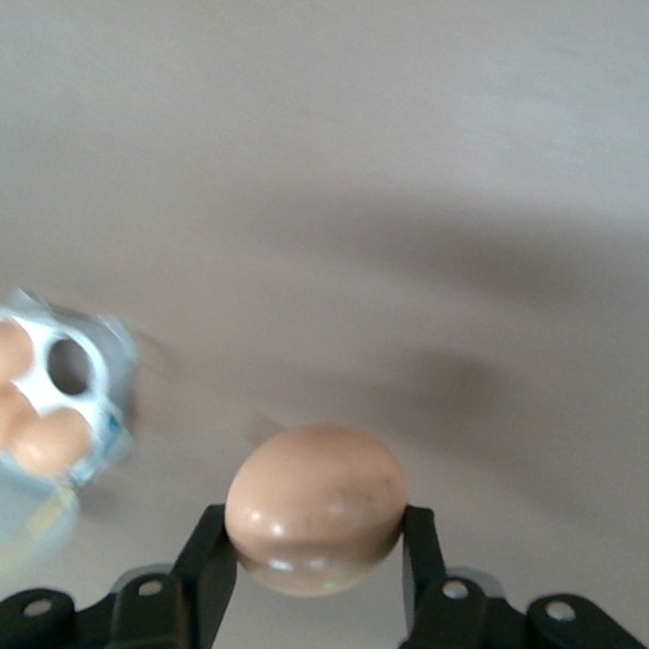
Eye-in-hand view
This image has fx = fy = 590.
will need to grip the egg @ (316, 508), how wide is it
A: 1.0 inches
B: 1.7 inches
B: 1.7 inches
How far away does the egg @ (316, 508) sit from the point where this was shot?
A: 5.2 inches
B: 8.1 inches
A: 5.2 inches
